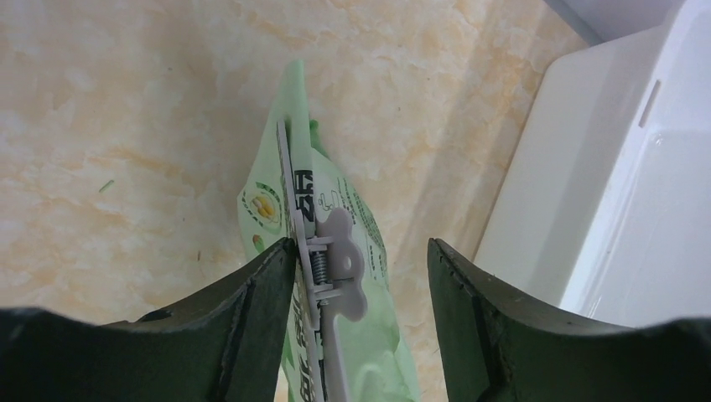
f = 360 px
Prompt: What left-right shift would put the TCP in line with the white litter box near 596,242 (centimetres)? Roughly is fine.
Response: 18 centimetres right

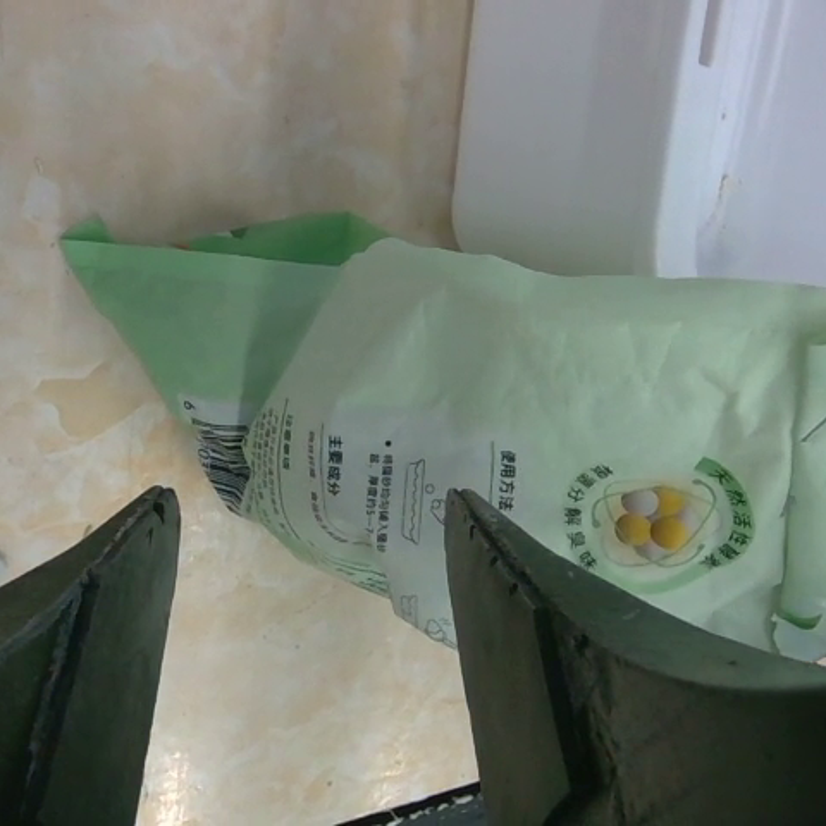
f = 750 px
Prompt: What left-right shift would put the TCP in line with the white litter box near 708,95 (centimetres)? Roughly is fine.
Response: 12 centimetres right

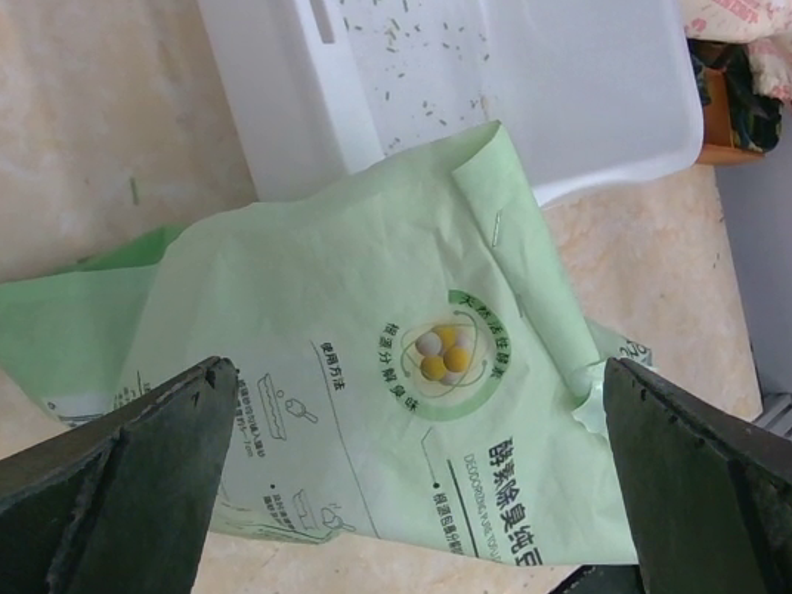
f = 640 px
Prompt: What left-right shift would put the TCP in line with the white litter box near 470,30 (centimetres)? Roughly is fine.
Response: 4 centimetres right

